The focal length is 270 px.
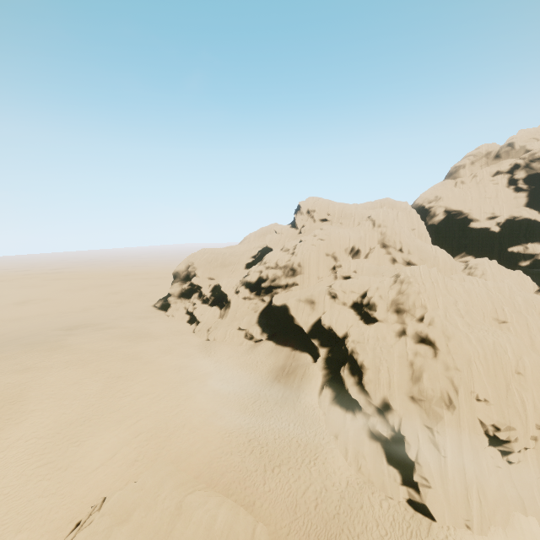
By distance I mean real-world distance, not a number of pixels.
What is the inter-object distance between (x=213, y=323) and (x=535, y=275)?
213ft

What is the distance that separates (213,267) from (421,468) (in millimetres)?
54664

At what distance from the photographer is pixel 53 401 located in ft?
74.2

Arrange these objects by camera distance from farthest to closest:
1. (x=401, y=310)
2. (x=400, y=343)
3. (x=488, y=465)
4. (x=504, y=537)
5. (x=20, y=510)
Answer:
(x=401, y=310) > (x=400, y=343) > (x=488, y=465) > (x=504, y=537) > (x=20, y=510)

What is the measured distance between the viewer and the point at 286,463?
68.4 ft

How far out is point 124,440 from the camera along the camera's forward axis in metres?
20.3

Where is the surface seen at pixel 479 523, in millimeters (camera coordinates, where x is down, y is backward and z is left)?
(15084, -16062, -12474)

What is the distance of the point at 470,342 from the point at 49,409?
3484cm

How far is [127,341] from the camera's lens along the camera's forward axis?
40250mm

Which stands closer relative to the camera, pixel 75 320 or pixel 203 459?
pixel 203 459

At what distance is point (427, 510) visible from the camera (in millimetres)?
16625

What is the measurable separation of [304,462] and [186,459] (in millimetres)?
8929

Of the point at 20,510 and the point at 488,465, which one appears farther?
the point at 488,465

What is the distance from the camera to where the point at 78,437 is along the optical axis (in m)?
19.5

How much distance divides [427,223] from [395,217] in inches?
474

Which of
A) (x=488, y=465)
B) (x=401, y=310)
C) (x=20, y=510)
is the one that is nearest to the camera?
(x=20, y=510)

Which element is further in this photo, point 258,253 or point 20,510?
point 258,253

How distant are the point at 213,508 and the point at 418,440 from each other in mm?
14800

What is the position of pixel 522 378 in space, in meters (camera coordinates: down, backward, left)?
(8.32, -20.72, -19.39)

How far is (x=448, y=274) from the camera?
4594 centimetres

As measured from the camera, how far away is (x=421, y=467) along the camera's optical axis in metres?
18.0

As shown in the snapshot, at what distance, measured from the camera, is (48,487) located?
1591 cm

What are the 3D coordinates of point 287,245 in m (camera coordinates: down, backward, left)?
(-4.83, -52.38, -3.36)
